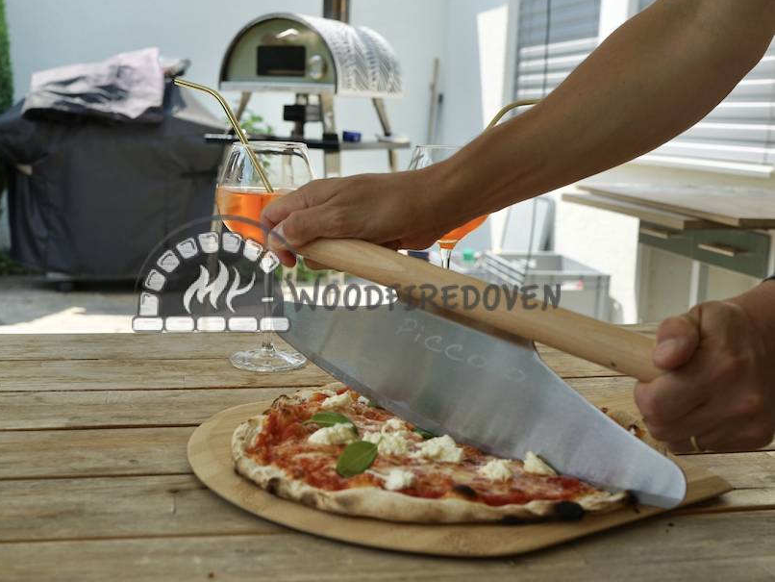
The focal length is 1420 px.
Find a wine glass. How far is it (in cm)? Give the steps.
Pixel: (250, 205)
Edges: (260, 141), (263, 370)
Apparent span = √((263 - 260)² + (370 - 141)²) = 229 px
Physical span ≈ 21.7 cm
Depth = focal length × physical span / apparent span = 1420 × 21.7 / 229 = 134.6 cm
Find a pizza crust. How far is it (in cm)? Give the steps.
Pixel: (398, 499)
Edges: (234, 462), (626, 502)
Apparent span = √((626 - 234)² + (502 - 462)²) = 394 px
Physical span ≈ 27.4 cm
Depth = focal length × physical span / apparent span = 1420 × 27.4 / 394 = 98.8 cm
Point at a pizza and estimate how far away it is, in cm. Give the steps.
Pixel: (395, 468)
Edges: (234, 433), (626, 502)
Apparent span = √((626 - 234)² + (502 - 433)²) = 398 px
Physical span ≈ 29.2 cm
Depth = focal length × physical span / apparent span = 1420 × 29.2 / 398 = 104.2 cm
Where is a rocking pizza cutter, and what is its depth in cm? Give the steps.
Pixel: (481, 369)
Edges: (285, 303), (683, 476)
Apparent span = √((683 - 285)² + (476 - 303)²) = 434 px
Physical span ≈ 33.0 cm
Depth = focal length × physical span / apparent span = 1420 × 33.0 / 434 = 108.0 cm
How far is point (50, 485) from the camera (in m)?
1.04
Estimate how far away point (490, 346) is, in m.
1.09
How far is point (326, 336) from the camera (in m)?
1.18
